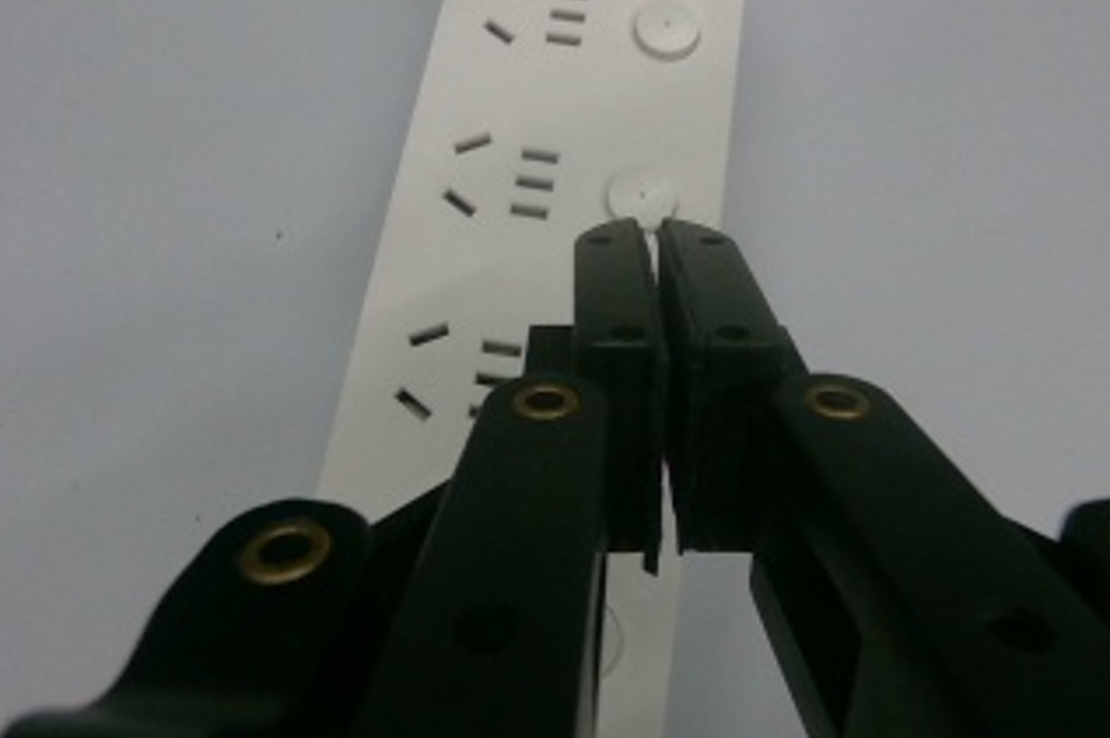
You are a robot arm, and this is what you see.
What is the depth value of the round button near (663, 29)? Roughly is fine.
17cm
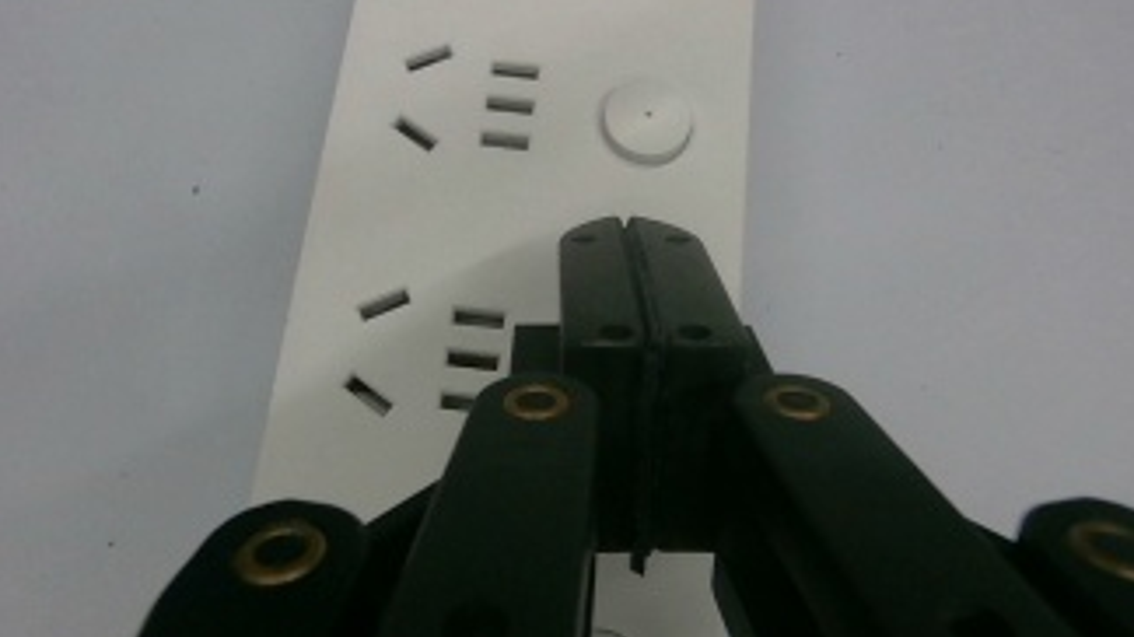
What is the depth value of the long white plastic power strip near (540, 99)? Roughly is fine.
12cm
